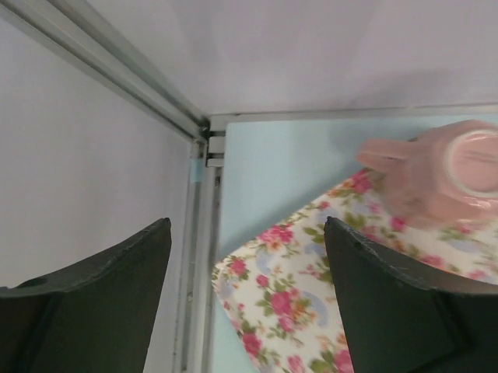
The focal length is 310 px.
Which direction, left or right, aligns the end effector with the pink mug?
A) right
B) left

A

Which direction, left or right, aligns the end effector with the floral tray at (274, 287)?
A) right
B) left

A

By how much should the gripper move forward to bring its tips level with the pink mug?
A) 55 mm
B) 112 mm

A

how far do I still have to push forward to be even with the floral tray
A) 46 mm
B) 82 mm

A

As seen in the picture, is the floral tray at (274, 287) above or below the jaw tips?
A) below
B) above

A

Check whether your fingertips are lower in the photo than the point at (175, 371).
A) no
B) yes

A

